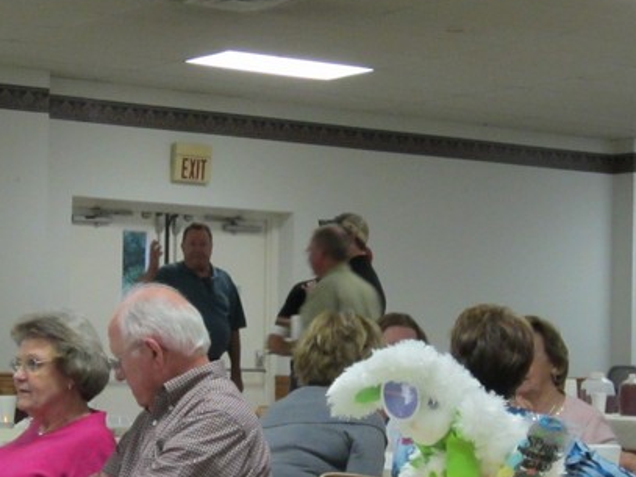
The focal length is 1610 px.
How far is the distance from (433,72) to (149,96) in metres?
2.21

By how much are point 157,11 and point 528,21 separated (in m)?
2.08

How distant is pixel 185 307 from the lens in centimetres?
378

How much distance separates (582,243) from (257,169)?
11.7ft

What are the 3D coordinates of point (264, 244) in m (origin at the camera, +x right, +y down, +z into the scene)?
(-0.42, 0.05, 12.76)

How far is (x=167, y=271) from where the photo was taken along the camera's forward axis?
32.9ft

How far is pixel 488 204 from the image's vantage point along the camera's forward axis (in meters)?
13.9

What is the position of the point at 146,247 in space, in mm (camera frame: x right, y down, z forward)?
(-1302, 71, 12185)

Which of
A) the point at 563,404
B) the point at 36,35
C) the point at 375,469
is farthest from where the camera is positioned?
the point at 36,35

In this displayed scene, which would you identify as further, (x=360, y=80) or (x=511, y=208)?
(x=511, y=208)

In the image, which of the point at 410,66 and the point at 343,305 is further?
the point at 410,66

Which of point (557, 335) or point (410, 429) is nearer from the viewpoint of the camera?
point (410, 429)

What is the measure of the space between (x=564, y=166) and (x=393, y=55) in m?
4.46

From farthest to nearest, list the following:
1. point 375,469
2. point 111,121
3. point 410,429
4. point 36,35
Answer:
point 111,121
point 36,35
point 375,469
point 410,429

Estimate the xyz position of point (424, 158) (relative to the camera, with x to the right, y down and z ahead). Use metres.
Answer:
(0.88, -0.66, 13.44)

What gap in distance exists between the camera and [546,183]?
1426 cm

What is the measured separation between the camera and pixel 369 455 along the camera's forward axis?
4463 mm

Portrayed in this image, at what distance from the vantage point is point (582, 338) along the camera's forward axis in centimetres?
1448

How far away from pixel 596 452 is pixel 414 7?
465 centimetres

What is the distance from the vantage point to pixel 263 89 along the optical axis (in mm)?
11786

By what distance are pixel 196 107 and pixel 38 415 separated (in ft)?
26.7

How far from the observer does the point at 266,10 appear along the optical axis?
8907mm

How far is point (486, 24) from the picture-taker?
9.18 metres
